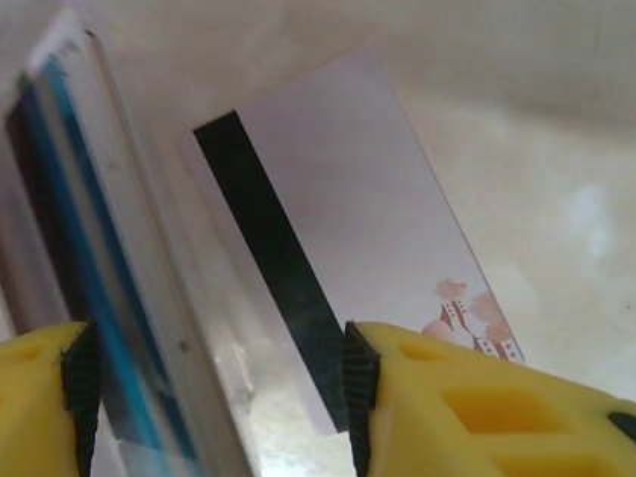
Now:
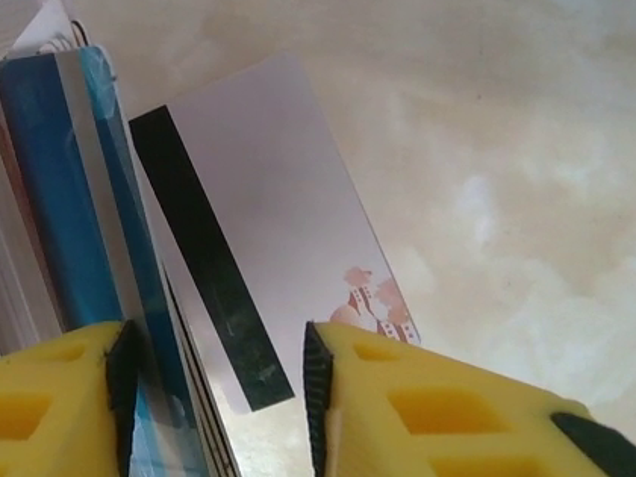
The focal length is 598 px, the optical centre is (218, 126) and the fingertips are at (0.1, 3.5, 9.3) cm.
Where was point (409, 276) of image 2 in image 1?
[510, 291]
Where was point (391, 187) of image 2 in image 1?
[489, 195]
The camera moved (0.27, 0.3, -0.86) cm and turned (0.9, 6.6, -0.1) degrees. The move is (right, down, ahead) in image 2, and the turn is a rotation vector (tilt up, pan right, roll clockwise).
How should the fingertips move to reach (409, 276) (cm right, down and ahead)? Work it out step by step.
In image 1: (510, 291)
Lens distortion: small
Corrected for the turn = (510, 291) rotated by (-0.9, -6.6, 0.1) degrees = (430, 294)
Parallax in x = 430 - 409 = 21 px
Pixels from centre = 430 - 218 = 212 px
Depth = (focal length * move right - pixels from centre * move ahead) / parallax = (598 * 0.27 - 212 * (-0.86)) / 21 = (161.46 - (-182.32)) / 21 = 343.78 / 21 = 16.4 cm
Right of the camera = (x - centre x) * depth / focal length = (409 - 218) * 16.4 / 598 = 5.2 cm
Down from the camera = (y - centre y) * depth / focal length = (276 - 126) * 16.4 / 598 = 4.1 cm
Offset = (right, down, depth) - fingertips = (5.2, 4.1, 16.4) - (0.1, 3.5, 9.3) = (5.1, 0.6, 7.1) cm
Between the fingers? no
